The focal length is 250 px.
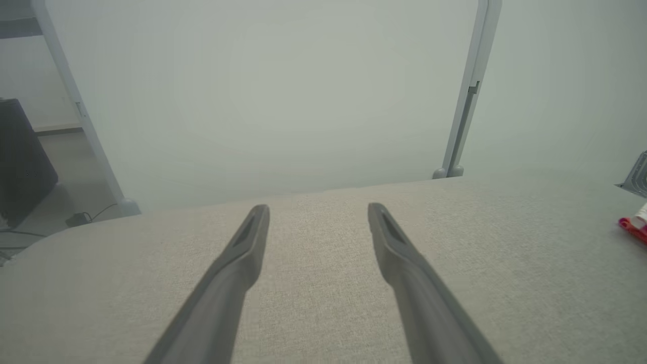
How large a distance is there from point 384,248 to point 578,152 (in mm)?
1228

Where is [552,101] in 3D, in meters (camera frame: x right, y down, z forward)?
(0.737, -0.296, 0.771)

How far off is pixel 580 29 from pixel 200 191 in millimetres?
1213

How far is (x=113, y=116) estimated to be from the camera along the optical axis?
60.5cm

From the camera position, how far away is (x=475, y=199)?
0.40 metres

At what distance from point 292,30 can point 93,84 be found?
49.8cm

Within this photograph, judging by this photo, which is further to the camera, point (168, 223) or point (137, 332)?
point (168, 223)

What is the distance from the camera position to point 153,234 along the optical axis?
34.5 centimetres

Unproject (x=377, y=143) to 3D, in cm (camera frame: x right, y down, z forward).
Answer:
(15.8, -14.9, 74.3)

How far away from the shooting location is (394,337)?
0.691 ft

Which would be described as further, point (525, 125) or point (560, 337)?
point (525, 125)

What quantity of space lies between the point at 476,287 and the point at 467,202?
181mm

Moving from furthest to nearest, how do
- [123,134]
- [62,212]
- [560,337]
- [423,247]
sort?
[62,212] → [123,134] → [423,247] → [560,337]

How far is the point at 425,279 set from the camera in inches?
2.68

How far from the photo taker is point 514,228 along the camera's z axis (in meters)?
0.33

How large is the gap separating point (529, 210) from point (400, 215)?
201 mm

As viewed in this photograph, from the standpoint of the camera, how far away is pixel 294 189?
2.516 feet

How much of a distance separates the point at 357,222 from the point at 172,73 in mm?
571

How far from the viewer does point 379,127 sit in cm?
72.0

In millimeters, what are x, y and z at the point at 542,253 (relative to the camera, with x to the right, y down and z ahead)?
(260, 73, 287)

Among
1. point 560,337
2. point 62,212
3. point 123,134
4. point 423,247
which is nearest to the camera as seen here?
point 560,337

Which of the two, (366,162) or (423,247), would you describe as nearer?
(423,247)

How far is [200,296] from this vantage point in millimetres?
65
